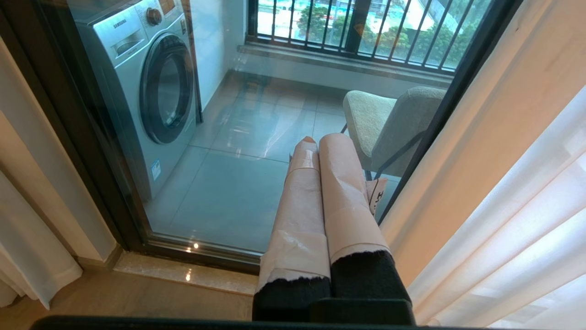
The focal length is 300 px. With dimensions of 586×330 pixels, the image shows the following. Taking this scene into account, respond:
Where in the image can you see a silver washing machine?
[146, 86]

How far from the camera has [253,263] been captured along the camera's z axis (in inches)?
47.92
